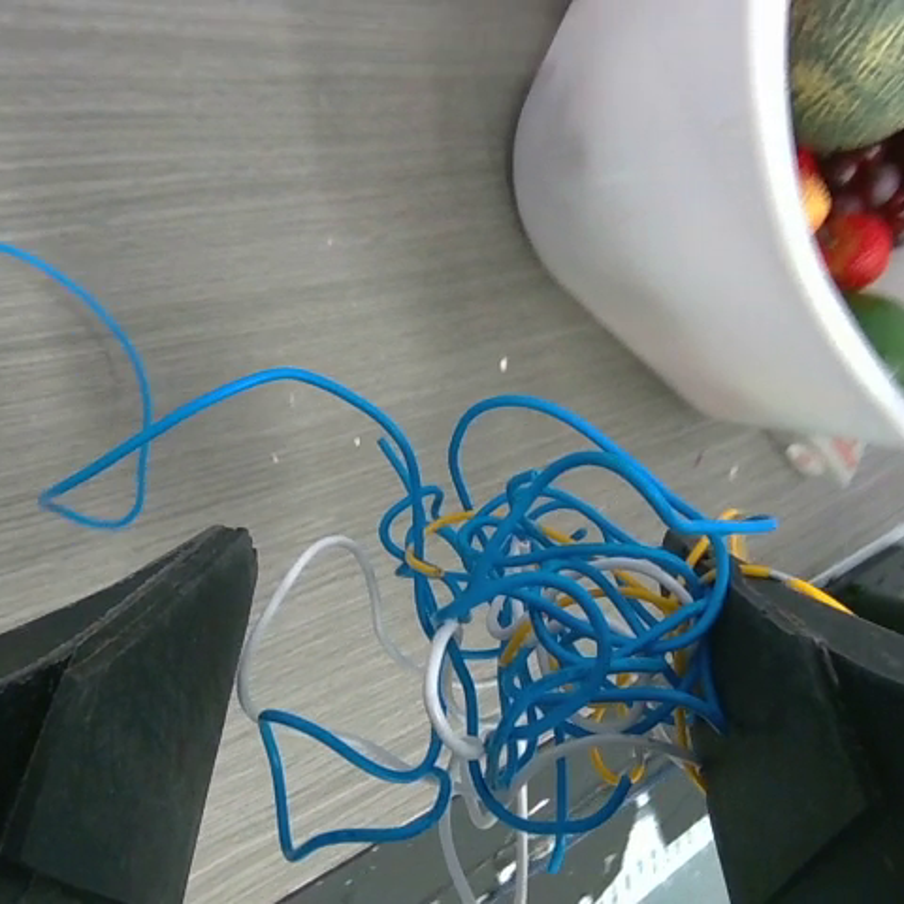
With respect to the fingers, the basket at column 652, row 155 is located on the right.
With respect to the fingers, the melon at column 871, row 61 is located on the right.
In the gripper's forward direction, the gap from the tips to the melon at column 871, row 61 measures 25 cm.
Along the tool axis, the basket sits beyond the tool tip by 15 cm.
